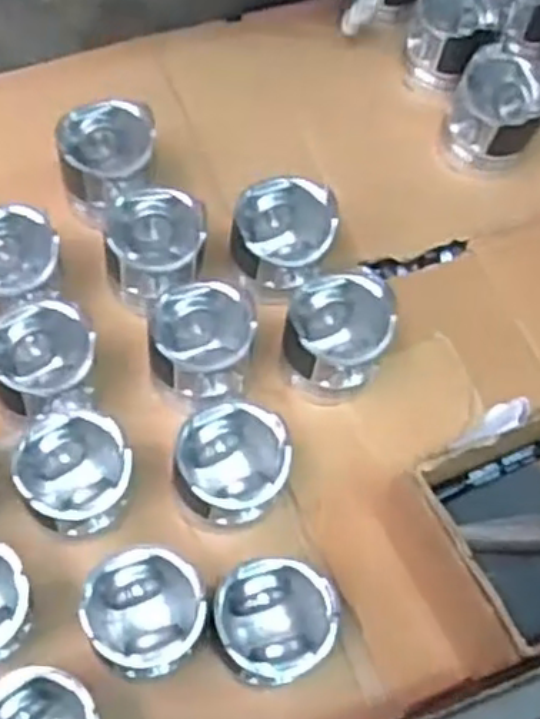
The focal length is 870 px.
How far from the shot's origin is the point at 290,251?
72.8 centimetres

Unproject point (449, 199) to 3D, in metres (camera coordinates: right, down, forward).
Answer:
(0.164, -0.146, 0.848)

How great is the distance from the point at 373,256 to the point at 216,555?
0.313 metres

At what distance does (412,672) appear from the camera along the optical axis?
25.18 inches

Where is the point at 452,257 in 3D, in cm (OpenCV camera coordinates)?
(16.8, -9.3, 84.8)

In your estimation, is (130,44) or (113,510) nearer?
(113,510)

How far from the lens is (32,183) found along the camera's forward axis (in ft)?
2.656

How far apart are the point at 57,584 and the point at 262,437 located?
0.628 feet

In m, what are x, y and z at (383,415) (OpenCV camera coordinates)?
(0.094, 0.049, 0.742)

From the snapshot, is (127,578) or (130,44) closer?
(127,578)

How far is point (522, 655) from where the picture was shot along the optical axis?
0.566 metres

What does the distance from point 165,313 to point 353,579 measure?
9.96 inches

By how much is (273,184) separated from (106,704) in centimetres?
43.1

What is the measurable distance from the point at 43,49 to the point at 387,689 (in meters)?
0.663

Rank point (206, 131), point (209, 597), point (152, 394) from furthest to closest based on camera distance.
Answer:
point (206, 131) > point (152, 394) > point (209, 597)

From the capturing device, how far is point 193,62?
897 millimetres

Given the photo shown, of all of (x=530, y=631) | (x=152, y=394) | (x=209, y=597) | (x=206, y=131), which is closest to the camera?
(x=209, y=597)

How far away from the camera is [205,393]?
2.261ft

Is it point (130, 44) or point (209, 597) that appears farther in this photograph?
point (130, 44)

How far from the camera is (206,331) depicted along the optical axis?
72.2cm

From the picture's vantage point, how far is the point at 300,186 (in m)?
0.744

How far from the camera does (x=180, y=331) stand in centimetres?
69.7

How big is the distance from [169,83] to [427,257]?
0.303m
